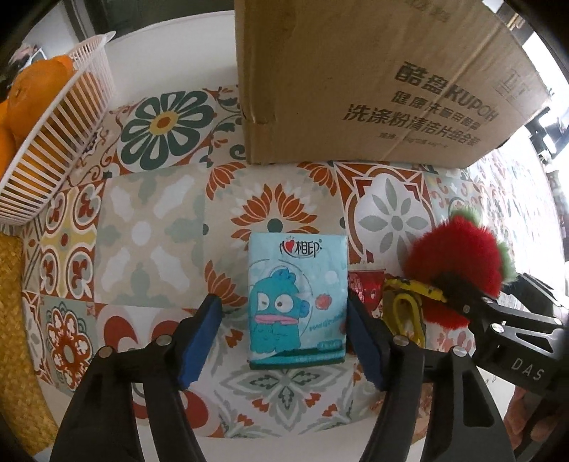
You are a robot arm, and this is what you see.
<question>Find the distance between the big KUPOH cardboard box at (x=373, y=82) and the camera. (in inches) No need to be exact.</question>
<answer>3 inches, roughly.</answer>
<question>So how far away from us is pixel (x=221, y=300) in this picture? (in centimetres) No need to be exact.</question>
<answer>Pixel (x=221, y=300) sits about 12 centimetres away.</answer>
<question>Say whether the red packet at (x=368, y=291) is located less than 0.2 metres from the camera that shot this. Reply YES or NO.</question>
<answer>YES</answer>
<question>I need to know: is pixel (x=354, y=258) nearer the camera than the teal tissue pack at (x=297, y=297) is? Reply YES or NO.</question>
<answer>NO</answer>
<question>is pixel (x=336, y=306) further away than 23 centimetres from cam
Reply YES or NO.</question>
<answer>NO</answer>
